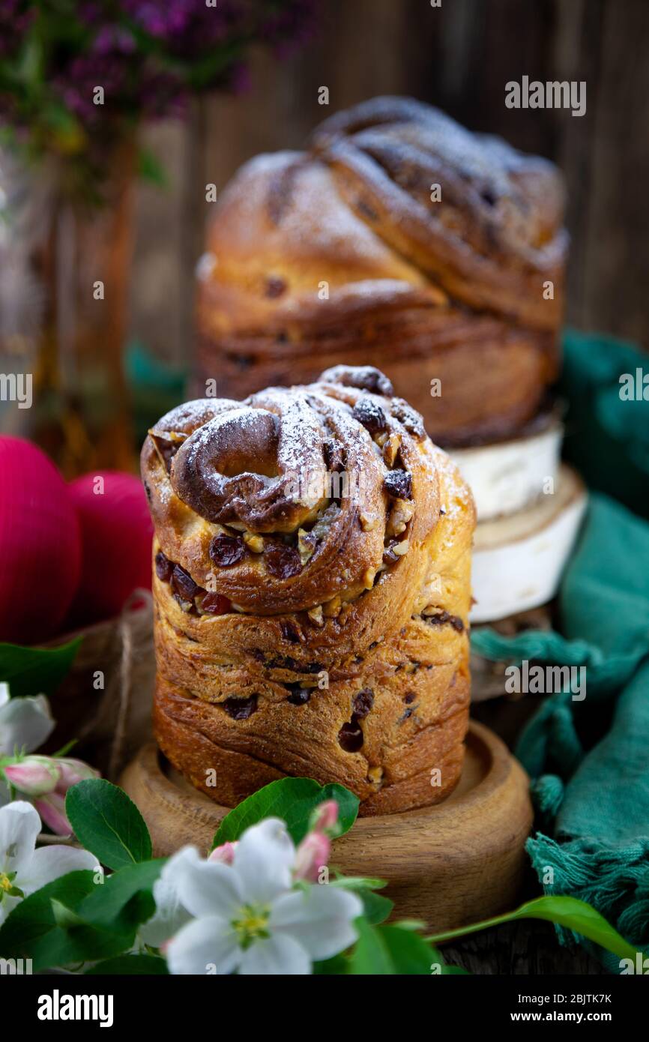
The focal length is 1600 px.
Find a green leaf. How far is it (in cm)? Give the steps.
Pixel: (561, 917)
Endpoints: (429, 938), (635, 948)
Size in pixels = √((635 - 429)² + (948 - 938)²) = 206 px
True size ≈ 5.1 cm
Depth = focal length · true size / size in pixels = 1600 · 5.1 / 206 = 39.6 cm
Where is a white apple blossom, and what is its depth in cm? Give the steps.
Pixel: (249, 910)
Endpoints: (157, 908), (362, 911)
Size in pixels = √((362 - 157)² + (911 - 908)²) = 205 px
True size ≈ 4.6 cm
Depth = focal length · true size / size in pixels = 1600 · 4.6 / 205 = 35.9 cm
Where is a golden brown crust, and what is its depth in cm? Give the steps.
Pixel: (310, 595)
Endpoints: (282, 389), (363, 811)
Size in pixels = √((363 - 282)² + (811 - 389)²) = 430 px
True size ≈ 11.5 cm
Depth = focal length · true size / size in pixels = 1600 · 11.5 / 430 = 42.8 cm
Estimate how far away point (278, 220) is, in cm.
61.5
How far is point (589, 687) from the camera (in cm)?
55.2
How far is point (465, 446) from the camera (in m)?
0.614
